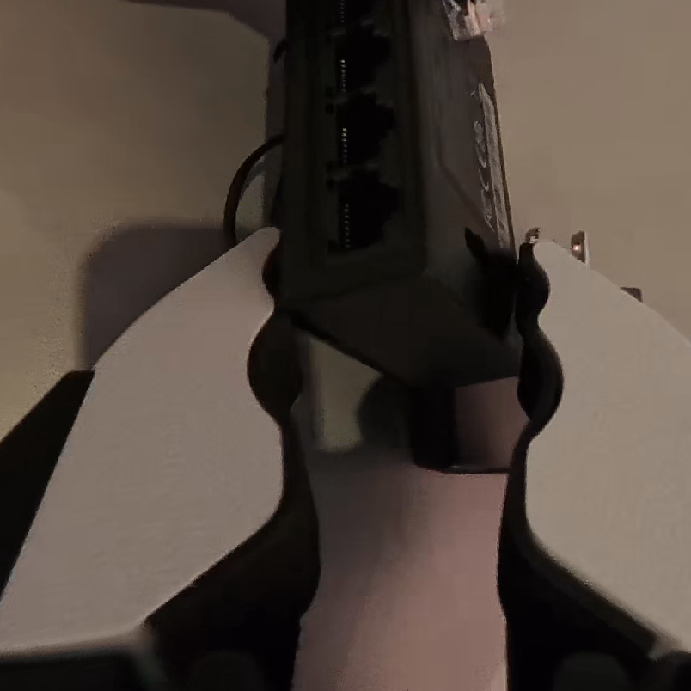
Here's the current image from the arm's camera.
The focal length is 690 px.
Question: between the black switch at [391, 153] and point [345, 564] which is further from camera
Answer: point [345, 564]

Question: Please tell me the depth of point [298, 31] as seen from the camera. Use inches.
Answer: 4.5 inches

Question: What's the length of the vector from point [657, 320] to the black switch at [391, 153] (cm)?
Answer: 4.6 centimeters

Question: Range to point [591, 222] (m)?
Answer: 0.187 meters

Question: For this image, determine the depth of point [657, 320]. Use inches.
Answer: 3.8 inches

